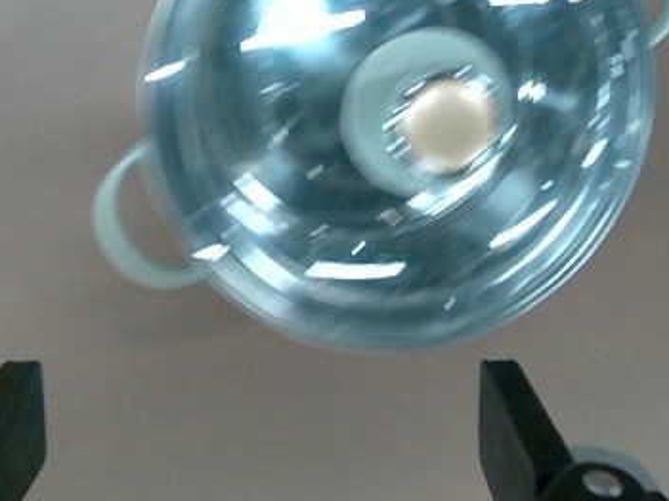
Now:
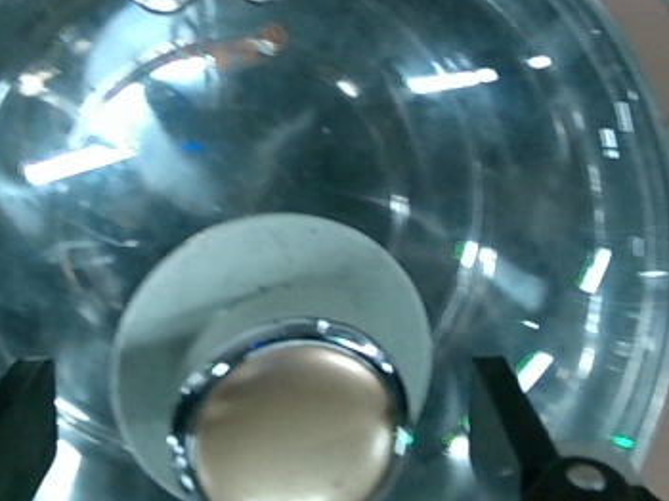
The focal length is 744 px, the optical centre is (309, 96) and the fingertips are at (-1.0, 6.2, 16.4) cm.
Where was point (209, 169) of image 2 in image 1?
[400, 7]
